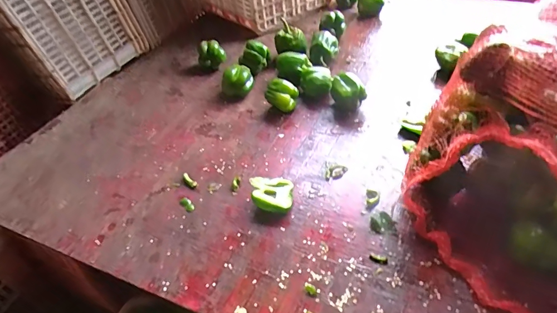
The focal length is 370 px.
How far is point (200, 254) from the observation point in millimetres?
604

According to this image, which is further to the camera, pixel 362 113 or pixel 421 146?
pixel 362 113

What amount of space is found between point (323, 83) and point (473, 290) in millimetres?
509

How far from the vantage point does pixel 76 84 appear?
1.039 metres

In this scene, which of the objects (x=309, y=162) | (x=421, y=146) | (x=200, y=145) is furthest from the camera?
(x=200, y=145)

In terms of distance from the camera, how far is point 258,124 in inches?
33.72

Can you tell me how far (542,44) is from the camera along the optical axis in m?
0.491

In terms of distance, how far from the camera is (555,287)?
0.504m

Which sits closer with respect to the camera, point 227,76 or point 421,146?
point 421,146

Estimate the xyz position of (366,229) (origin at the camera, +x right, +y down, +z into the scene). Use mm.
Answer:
(145, 120, 618)

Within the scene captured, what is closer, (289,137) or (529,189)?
(529,189)

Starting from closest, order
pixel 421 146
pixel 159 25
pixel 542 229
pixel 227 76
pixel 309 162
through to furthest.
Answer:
pixel 542 229
pixel 421 146
pixel 309 162
pixel 227 76
pixel 159 25

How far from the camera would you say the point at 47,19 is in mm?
912

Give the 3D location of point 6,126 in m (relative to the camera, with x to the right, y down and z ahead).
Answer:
(-0.797, -0.089, 1.098)

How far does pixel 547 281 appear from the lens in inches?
20.06

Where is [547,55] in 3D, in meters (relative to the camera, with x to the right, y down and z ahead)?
(0.344, -0.129, 0.479)

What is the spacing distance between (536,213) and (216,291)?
0.470 metres

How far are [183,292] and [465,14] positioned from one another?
1158mm

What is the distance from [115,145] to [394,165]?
0.612 metres

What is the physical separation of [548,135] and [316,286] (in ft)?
1.198

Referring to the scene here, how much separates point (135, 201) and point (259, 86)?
0.436 m

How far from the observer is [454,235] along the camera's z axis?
601mm

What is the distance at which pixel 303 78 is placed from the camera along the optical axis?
3.009ft
